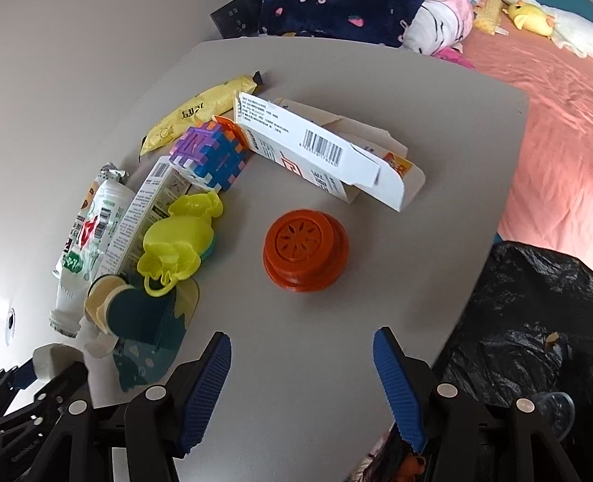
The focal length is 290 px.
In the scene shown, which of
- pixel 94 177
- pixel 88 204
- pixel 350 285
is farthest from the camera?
pixel 94 177

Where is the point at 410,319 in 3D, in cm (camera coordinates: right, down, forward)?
(6.0, 4.0, 13.6)

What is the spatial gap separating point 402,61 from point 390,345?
0.842 ft

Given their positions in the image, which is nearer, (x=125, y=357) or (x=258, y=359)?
(x=258, y=359)

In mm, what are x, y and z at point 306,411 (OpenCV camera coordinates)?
(5, 90, 131)

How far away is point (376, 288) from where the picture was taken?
0.148 meters

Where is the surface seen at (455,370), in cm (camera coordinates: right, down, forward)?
(23.2, 18.4, 33.5)

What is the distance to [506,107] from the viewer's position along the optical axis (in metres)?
0.170

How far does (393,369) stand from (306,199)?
12.4cm

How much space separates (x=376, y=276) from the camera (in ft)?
0.495

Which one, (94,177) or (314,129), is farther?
(94,177)

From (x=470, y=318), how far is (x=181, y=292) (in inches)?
12.89

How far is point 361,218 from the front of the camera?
16.8 centimetres

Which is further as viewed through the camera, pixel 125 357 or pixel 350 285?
pixel 125 357

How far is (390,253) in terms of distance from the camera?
0.154 m

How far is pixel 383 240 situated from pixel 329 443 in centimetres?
11.7

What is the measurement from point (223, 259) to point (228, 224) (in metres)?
0.026

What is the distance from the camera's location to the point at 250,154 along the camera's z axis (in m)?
0.217

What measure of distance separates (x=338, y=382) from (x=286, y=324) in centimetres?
4.4

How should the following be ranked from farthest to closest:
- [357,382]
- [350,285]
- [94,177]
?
[94,177]
[350,285]
[357,382]

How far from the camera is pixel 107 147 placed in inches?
12.90

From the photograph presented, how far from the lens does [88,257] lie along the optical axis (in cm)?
19.8

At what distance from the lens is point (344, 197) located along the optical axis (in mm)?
168
